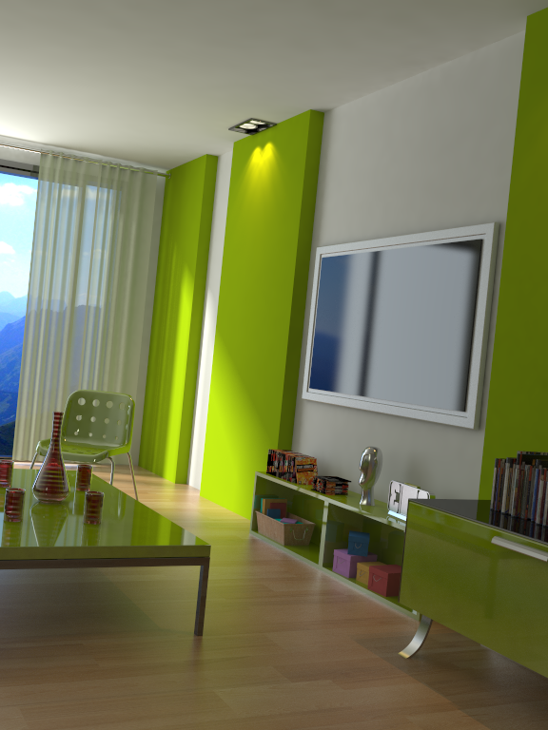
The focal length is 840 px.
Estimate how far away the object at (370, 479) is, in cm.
428.9
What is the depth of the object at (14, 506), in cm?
329.0
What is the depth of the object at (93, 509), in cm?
338.6
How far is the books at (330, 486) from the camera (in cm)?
456.9
